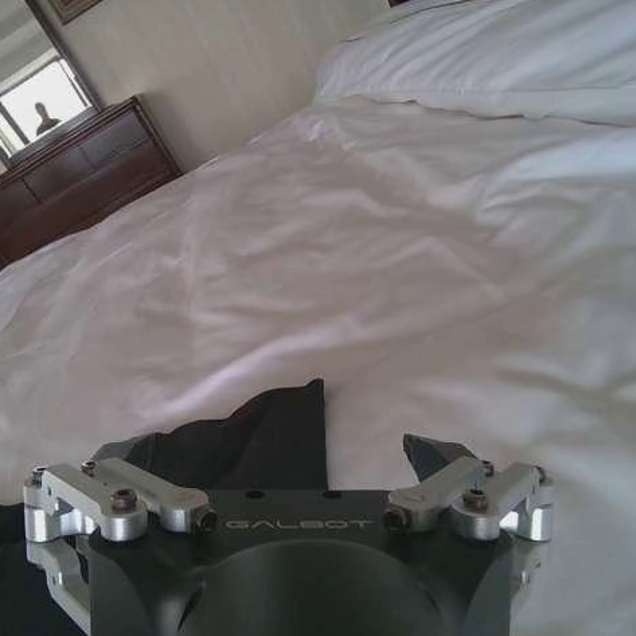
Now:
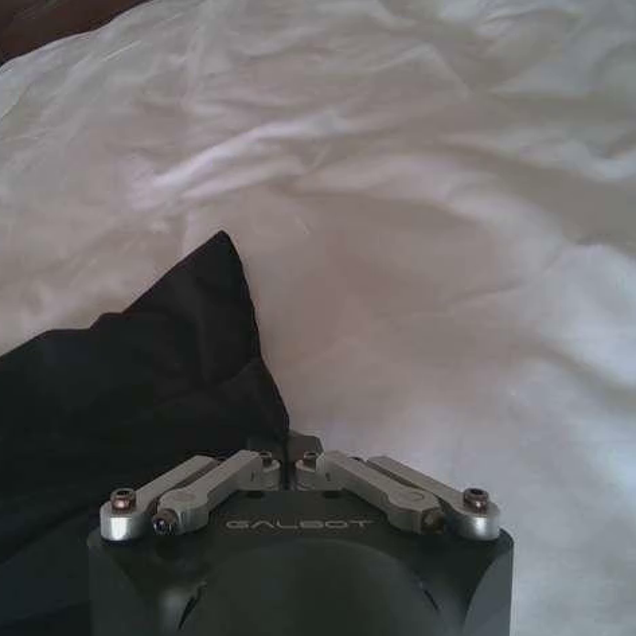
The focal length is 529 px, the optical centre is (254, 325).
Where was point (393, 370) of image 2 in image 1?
out of view
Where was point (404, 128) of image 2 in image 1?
[436, 336]
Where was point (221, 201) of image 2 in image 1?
hidden
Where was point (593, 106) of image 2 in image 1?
out of view
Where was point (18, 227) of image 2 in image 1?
[19, 472]
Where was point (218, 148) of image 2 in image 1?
[232, 366]
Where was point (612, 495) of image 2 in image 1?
out of view
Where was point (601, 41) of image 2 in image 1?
[624, 228]
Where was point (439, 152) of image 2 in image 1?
[497, 379]
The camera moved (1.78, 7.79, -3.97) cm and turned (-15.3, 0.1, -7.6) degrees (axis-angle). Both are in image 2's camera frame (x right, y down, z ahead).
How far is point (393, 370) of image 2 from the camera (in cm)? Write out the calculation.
In image 1: out of view, so can't triangulate
Estimated depth ~ 23.8 cm
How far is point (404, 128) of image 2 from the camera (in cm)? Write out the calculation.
In image 1: (436, 336)
Lens distortion: small
Without the rotation = (436, 336) rotated by (15.3, -0.1, 7.6) degrees = (446, 218)
Parallax in y = 218 - 128 = 90 px
Pixels from centre = 218 - 325 = -107 px
Depth = (focal length * move down - pixels from centre * move ahead) / parallax = (529 * 7.79 - (-107) * (-3.97)) / 90 = (4120.91 - 424.79) / 90 = 3696.12 / 90 = 41.1 cm
